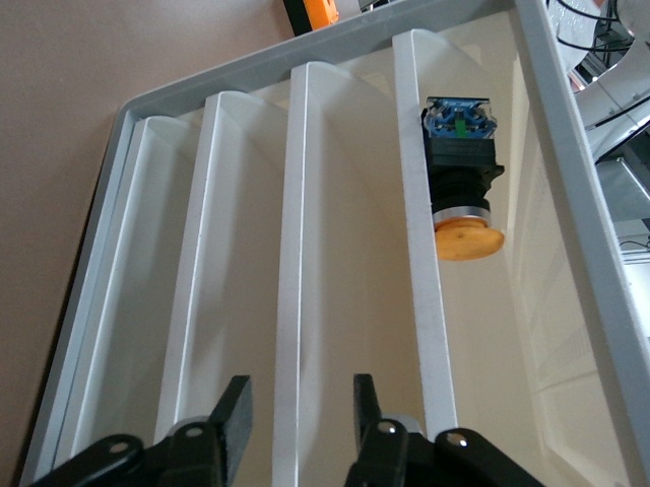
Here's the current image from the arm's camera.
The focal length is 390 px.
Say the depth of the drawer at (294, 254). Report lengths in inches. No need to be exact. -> 8 in.
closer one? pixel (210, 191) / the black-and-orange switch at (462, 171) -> Should be the black-and-orange switch at (462, 171).
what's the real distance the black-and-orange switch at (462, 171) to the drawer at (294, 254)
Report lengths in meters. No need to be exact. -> roughly 0.09 m
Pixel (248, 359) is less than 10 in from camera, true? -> Yes
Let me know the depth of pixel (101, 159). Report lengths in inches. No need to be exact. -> About 11 in.
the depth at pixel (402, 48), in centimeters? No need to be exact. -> Estimated at 22 cm.
